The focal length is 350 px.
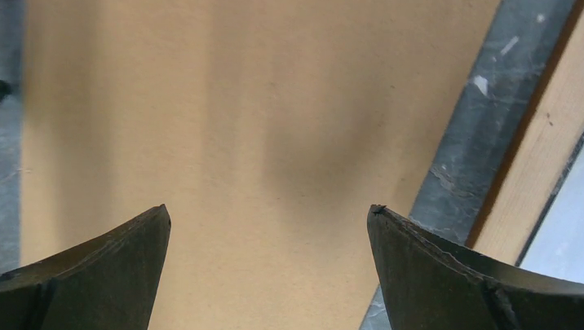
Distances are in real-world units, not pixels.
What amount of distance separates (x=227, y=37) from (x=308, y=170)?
87 mm

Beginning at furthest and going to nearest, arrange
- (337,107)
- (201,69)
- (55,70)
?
(55,70)
(201,69)
(337,107)

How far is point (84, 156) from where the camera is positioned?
0.26 m

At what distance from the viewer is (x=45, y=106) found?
0.27m

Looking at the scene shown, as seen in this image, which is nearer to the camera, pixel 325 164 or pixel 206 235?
pixel 325 164

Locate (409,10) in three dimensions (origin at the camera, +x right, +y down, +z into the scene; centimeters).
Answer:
(5.2, -6.9, 16.1)

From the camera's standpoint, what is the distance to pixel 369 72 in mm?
172

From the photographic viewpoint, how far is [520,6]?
146mm

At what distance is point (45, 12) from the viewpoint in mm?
252

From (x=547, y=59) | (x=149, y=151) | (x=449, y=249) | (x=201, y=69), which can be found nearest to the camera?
(x=449, y=249)

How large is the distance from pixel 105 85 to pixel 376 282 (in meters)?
0.22

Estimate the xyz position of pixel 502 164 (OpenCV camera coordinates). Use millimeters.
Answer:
(90, 0, 156)

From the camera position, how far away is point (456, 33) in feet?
0.51

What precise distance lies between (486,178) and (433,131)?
0.03 m

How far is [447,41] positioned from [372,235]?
0.09 metres

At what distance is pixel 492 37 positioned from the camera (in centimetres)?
15.1

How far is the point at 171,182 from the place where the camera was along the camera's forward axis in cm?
23.1

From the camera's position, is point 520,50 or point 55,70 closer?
point 520,50

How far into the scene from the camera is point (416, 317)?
0.10 metres

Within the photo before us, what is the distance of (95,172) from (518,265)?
0.27 m

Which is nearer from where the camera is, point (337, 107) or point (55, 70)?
point (337, 107)

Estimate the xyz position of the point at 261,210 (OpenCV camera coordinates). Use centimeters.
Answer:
(-1.8, 2.7, 20.8)

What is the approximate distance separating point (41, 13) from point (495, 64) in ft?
0.98
